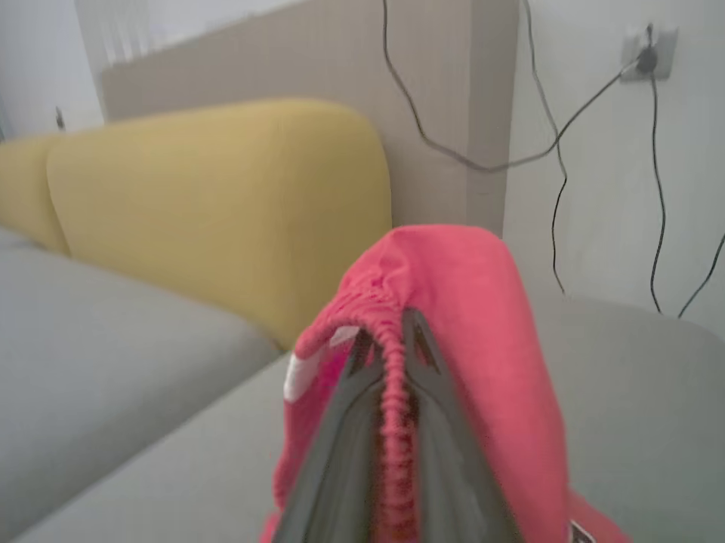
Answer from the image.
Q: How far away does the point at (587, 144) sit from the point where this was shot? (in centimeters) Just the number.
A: 72.6
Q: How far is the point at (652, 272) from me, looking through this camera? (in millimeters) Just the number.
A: 714
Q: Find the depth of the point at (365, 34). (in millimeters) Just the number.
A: 738
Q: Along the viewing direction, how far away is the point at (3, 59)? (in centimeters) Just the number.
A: 208.7
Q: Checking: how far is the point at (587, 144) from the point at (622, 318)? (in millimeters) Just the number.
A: 411
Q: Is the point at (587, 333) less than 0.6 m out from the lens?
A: Yes.
